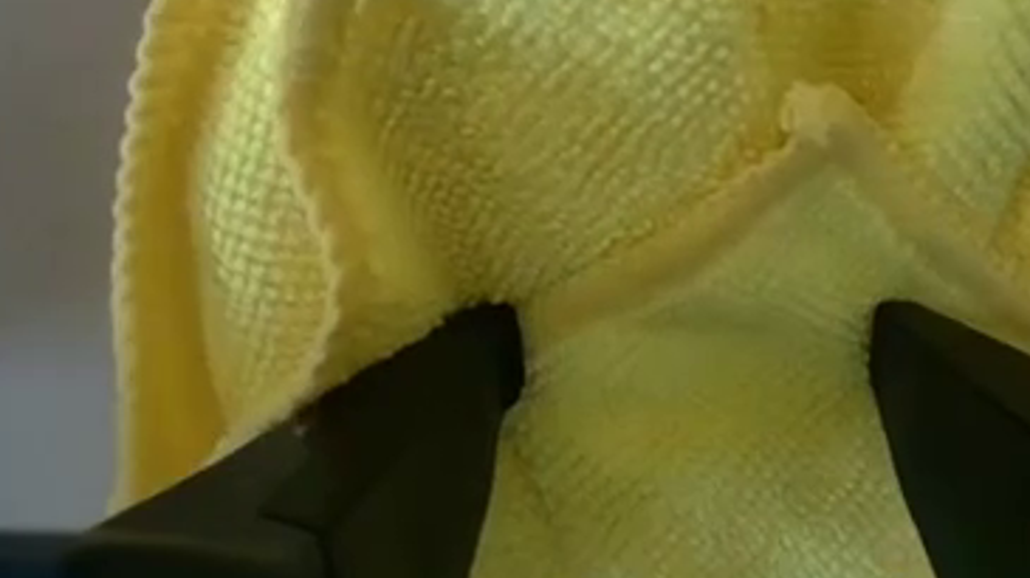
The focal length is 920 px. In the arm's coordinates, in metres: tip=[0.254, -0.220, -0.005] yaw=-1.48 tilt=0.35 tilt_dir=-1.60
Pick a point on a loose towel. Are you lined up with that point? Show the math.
Loose towel: at (630, 35)
Where the gripper would land: (690, 340)
Error right in the image ≈ -0.010 m
Error up in the image ≈ 0.039 m
Image right, in the arm's axes = (cos(yaw), sin(yaw)) = (cos(-1.48), sin(-1.48)) = (0.091, -0.996)
Image up, in the arm's axes = (-sin(yaw), cos(yaw)) = (0.996, 0.091)
Move = error right * image right + error up * image up = -0.010 * (0.091, -0.996) + 0.039 * (0.996, 0.091) = (0.038, 0.014) m
New position = tip + move = (0.254, -0.220) + (0.038, 0.014) = (0.292, -0.206) m
Length of the move = sqrt(0.038^2 + 0.014^2) = 0.040 m
Lined up (within 0.02 m)? 0.040 >= 0.02, so no
